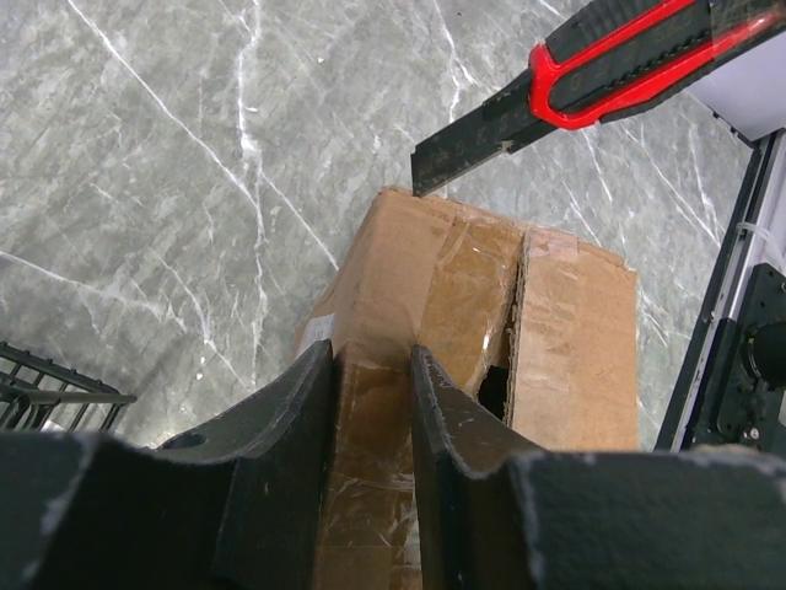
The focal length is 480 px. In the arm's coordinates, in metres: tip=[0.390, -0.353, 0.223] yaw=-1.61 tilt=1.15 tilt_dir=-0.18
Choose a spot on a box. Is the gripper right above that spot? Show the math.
Box: pixel (464, 282)
Going straight down, the gripper lands at: (372, 355)
Error right in the image ≈ 0.027 m
Error up in the image ≈ 0.023 m
Image right, in the arm's axes = (cos(yaw), sin(yaw)) = (cos(-1.61), sin(-1.61)) = (-0.039, -0.999)
Image up, in the arm's axes = (-sin(yaw), cos(yaw)) = (0.999, -0.039)
Move = error right * image right + error up * image up = 0.027 * (-0.039, -0.999) + 0.023 * (0.999, -0.039) = (0.022, -0.028) m
Goal = tip + move = (0.390, -0.353) + (0.022, -0.028) = (0.412, -0.381) m
Distance to move = sqrt(0.022^2 + (-0.028)^2) = 0.036 m
Lined up (within 0.02 m)? 0.036 >= 0.02, so no
